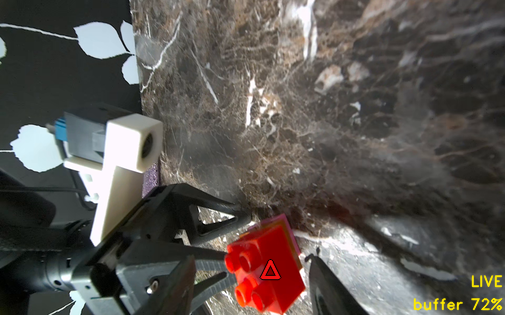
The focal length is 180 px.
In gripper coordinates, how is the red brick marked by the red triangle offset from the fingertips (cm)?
right: 1.2cm; down: 1.3cm; forward: 0.5cm
